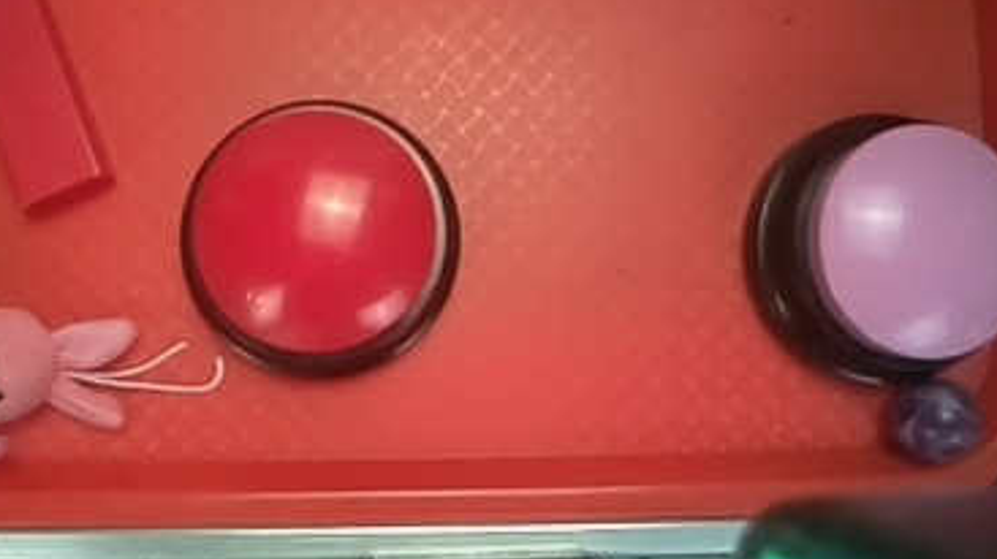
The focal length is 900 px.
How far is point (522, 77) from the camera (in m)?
0.29
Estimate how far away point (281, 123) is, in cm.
26.3
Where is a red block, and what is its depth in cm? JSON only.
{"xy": [17, 69], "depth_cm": 28.3}
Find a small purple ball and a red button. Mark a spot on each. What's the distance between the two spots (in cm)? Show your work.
Small purple ball: pixel (933, 424), depth ≈ 27.2 cm
Red button: pixel (319, 237), depth ≈ 26.0 cm
Gap in the image plane ≈ 19.7 cm
Depth gap = 27.2 - 26.0 = 1.2 cm
Distance = √(gap in the image plane² + depth gap²) = √(19.7² + 1.2²) = 19.7 cm
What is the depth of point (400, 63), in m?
0.29
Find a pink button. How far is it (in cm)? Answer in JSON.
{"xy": [927, 237], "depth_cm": 25.9}
